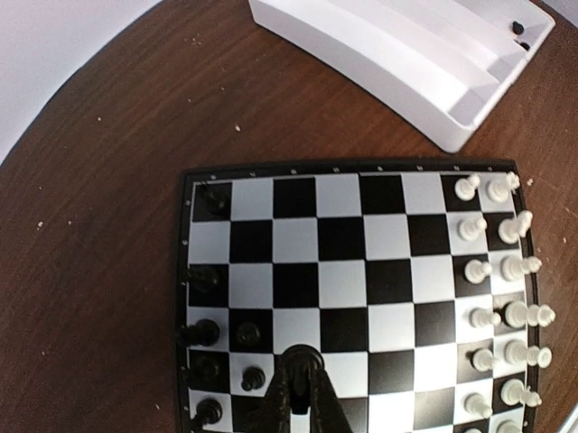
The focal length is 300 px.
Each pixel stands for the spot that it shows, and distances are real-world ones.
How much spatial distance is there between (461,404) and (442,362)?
3.9cm

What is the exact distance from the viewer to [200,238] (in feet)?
0.719

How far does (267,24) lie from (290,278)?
0.268 metres

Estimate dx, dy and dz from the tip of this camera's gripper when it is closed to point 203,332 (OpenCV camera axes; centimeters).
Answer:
(-6.3, 1.8, 9.4)

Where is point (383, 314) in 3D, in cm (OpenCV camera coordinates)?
(5.8, 6.0, 19.3)

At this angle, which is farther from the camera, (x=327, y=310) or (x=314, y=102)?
(x=314, y=102)

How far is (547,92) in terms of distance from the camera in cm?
24.3

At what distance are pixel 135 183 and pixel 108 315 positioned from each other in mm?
124

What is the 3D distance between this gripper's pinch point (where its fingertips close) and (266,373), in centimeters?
11.1

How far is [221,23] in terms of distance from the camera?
30.3 centimetres

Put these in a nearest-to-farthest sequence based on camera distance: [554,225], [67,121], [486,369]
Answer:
[486,369]
[554,225]
[67,121]

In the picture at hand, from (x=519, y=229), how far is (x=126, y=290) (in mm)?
314

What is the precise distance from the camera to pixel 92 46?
330mm

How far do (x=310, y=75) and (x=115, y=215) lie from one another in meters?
0.228

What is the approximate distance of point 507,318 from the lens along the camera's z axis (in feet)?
0.586

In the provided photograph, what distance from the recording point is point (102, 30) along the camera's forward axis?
0.325 metres

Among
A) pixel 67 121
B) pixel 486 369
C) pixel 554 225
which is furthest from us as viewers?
pixel 67 121

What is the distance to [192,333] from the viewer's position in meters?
0.177

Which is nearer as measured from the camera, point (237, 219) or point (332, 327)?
point (332, 327)

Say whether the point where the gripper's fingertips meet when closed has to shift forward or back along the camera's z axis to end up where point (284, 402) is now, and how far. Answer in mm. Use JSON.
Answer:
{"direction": "back", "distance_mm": 21}

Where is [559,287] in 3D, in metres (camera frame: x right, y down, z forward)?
(0.231, 0.054, 0.195)

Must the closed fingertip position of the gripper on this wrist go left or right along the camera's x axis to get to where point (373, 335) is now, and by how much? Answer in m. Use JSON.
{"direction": "right", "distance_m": 0.050}

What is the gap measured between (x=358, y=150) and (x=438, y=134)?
0.069m

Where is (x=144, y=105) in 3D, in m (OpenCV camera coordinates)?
(-0.162, -0.128, 0.281)

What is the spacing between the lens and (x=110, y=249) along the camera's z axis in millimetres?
243

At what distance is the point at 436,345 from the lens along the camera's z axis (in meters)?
0.184

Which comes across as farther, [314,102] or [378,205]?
[314,102]
